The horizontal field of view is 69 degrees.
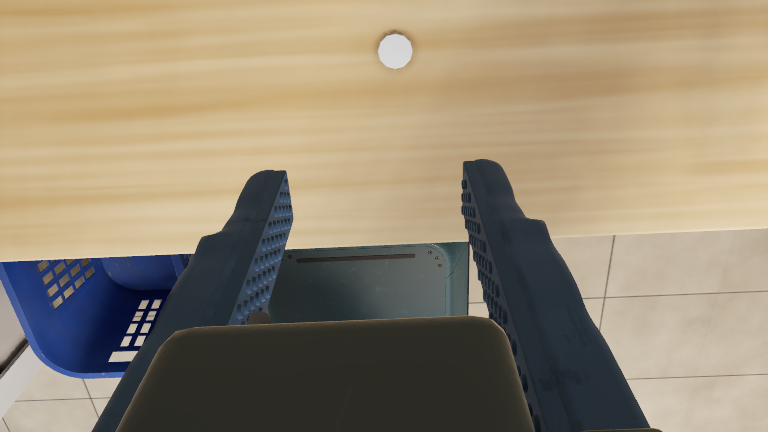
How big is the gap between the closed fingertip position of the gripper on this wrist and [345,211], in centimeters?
24.3

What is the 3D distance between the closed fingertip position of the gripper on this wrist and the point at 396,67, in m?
0.208

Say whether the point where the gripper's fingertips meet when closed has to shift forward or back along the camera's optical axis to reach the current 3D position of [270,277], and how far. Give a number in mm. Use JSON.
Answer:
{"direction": "back", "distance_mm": 33}

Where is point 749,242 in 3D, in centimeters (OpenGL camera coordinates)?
(93.0, -6.7, -143.7)

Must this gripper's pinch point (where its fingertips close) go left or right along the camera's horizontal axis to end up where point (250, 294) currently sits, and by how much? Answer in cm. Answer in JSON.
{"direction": "left", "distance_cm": 2.6}

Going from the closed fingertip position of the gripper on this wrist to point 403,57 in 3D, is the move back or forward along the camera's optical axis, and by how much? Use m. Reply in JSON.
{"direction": "forward", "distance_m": 0.186}

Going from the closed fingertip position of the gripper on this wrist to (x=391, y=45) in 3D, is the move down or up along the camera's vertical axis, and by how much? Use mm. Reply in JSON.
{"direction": "up", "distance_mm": 99}

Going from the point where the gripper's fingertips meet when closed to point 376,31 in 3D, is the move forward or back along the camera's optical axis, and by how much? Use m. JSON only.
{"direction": "forward", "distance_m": 0.182}

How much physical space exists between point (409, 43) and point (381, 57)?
1.9cm

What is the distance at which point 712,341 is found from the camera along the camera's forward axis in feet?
5.211

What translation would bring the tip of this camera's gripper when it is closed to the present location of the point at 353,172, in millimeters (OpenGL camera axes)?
(-19, 23, -227)

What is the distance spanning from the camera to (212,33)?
13.84 inches

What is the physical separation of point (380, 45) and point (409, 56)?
19 mm

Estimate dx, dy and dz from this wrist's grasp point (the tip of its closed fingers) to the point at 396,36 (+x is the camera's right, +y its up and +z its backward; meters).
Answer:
(0.010, 0.103, -0.180)

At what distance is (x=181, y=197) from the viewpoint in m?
0.405

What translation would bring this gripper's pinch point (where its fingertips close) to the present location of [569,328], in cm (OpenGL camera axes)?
(3.4, -2.7, 7.3)

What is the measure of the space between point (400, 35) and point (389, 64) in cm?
1.9

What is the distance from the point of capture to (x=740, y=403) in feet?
5.575

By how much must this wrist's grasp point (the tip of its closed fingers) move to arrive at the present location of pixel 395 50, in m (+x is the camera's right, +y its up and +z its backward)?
(0.010, 0.096, -0.184)

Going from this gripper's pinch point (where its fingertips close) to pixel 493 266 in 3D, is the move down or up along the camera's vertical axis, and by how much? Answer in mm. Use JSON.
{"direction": "down", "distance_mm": 18}
